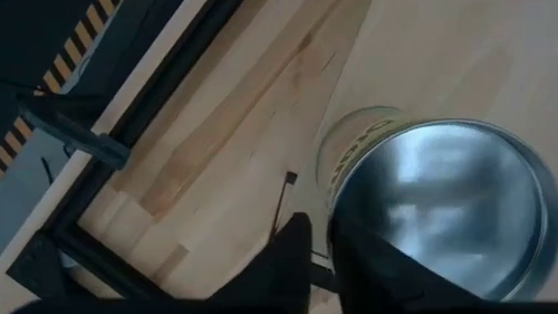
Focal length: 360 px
- Depth reading at the spot at pixel (121,201)? Roughly is fine. Write numbers in words.
- fourteen inches
- Please report the distance between the lens and the spot at pixel (153,58). Roughly is fine. Write numbers in words.
- thirteen inches
- Between the spot at pixel (326,146) and the spot at pixel (413,216), what's the distance? Roughly is fine. Write numbers in words.
- four inches
- For the log: distance between the spot at pixel (153,58) and the spot at pixel (546,70)? Roughly is fine. Write numbers in words.
- eleven inches
- Can you tell how far the spot at pixel (416,38) is from the camera? Roughly is fine. Write numbers in words.
- seven inches
- i need the depth for the spot at pixel (150,148)
Roughly is fine. Write numbers in words.
- fourteen inches
- Do you think the spot at pixel (326,146) or the spot at pixel (413,216) is closer to the camera?
- the spot at pixel (413,216)
- So how far away from us is the spot at pixel (546,70) in this picture? Roughly is fine. Write numbers in words.
- seven inches
